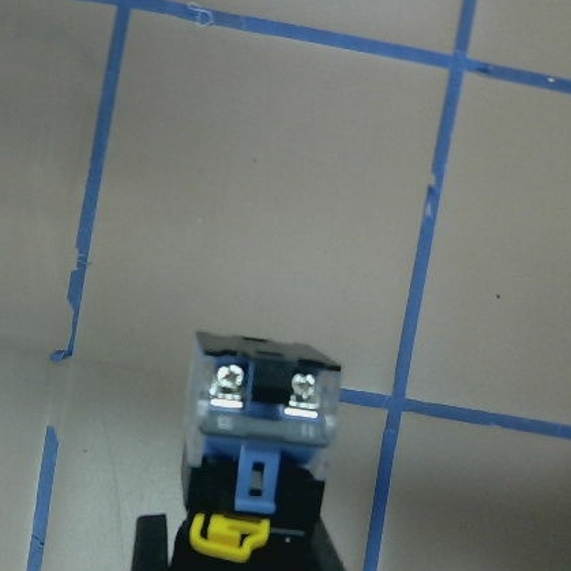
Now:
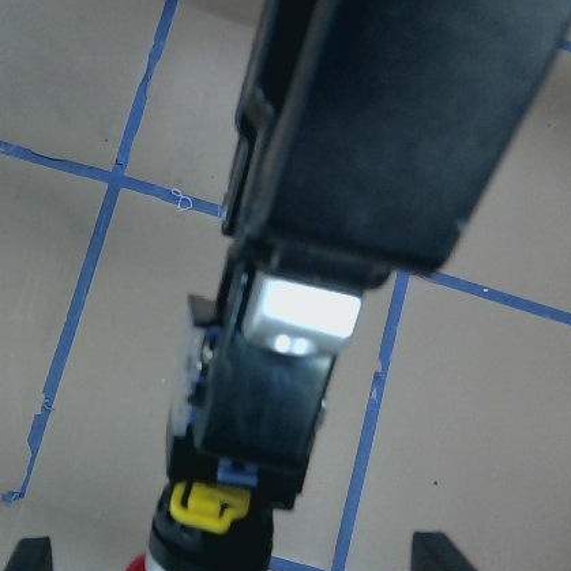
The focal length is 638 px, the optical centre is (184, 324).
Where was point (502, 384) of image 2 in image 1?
[569, 184]
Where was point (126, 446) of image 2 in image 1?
[169, 293]
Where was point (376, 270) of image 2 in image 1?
moved
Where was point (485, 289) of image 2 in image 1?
[551, 79]
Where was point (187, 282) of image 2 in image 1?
[215, 108]
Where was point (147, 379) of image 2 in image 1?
[183, 221]
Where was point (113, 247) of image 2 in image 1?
[129, 79]
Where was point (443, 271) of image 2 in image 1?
[502, 64]
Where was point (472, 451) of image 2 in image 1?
[537, 260]
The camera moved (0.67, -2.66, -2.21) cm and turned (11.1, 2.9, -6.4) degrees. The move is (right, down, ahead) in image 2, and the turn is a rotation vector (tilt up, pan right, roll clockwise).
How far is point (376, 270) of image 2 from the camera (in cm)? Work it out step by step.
Match in image 1: it moved, so can't triangulate
Depth ≈ 20.7 cm
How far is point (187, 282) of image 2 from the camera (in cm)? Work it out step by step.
Match in image 1: (215, 108)
Lens distortion: small
With the camera's turn undone = (215, 108) rotated by (-11.1, -2.9, 6.4) degrees = (198, 242)
Disparity in y = 242 - 282 = -40 px
Pixels from centre = 242 - 324 = -82 px
Depth = (focal length · move down - pixels from centre · move ahead) / disparity = (638 · (-2.66) - (-82) · (-2.21)) / (-40) = (-1697.08 - 181.22) / (-40) = -1878.3 / (-40) = 47.0 cm
